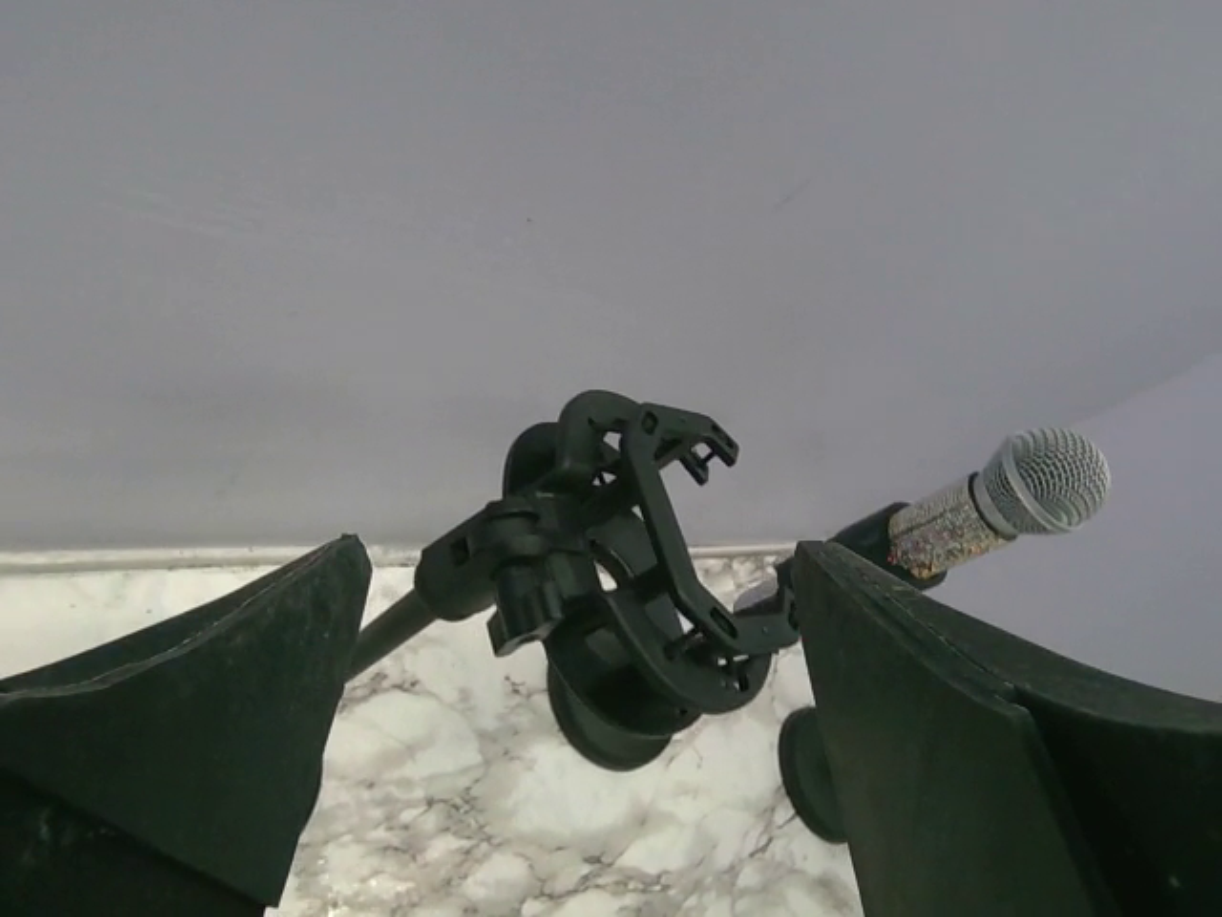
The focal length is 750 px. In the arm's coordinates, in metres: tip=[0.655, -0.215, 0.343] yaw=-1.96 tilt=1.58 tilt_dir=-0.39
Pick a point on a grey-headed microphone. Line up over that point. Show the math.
Grey-headed microphone: pixel (1022, 488)
Where the gripper would land: (170, 855)
Error right in the image ≈ 0.238 m
Error up in the image ≈ 0.130 m
Image right, in the arm's axes = (cos(yaw), sin(yaw)) = (cos(-1.96), sin(-1.96)) = (-0.379, -0.925)
Image up, in the arm's axes = (-sin(yaw), cos(yaw)) = (0.925, -0.379)
Move = error right × image right + error up × image up = 0.238 × (-0.379, -0.925) + 0.130 × (0.925, -0.379) = (0.030, -0.269) m
Target = tip + move = (0.655, -0.215) + (0.030, -0.269) = (0.685, -0.484) m
Distance to move = √(0.030² + (-0.269)²) = 0.271 m
Lined up before the move (within 0.02 m)? 0.271 ≥ 0.02, so no
